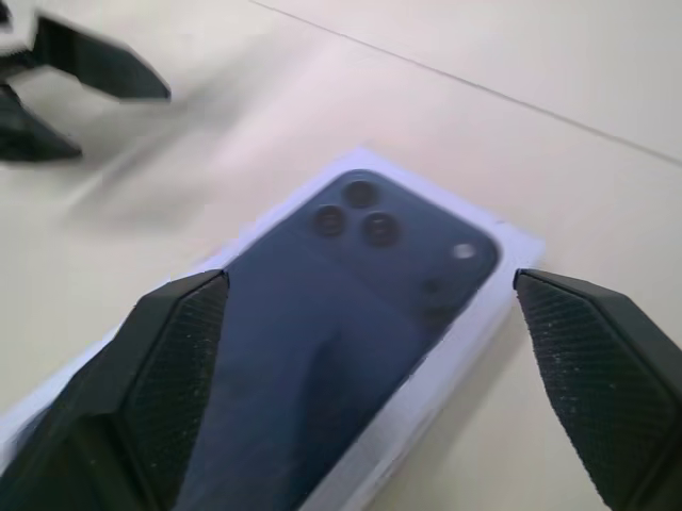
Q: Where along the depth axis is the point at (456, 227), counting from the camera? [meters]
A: Roughly 0.165 m.
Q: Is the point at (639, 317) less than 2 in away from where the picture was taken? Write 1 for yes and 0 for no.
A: 0
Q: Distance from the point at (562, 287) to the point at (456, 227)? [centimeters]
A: Roughly 8.4 cm.
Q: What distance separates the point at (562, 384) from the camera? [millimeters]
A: Roughly 82 mm.
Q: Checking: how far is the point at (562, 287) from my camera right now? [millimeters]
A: Roughly 83 mm.
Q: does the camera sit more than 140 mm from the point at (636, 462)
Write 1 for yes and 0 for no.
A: 0
